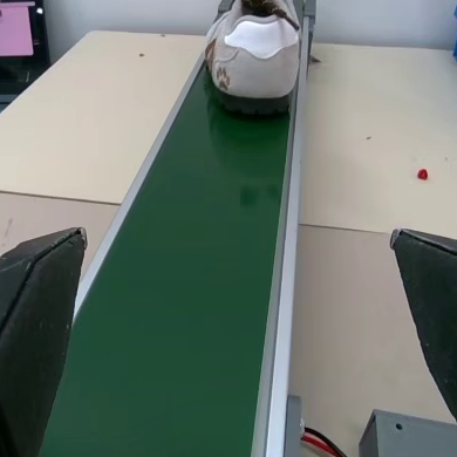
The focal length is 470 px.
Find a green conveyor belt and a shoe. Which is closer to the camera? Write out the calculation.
Green conveyor belt: pixel (157, 396), depth ≈ 16.4 cm
Shoe: pixel (253, 39), depth ≈ 31.1 cm
Depths: 16.4 < 31.1
Closer to the camera: green conveyor belt
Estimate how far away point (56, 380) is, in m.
0.08
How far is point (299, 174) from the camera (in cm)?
27.7
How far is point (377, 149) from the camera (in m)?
0.43
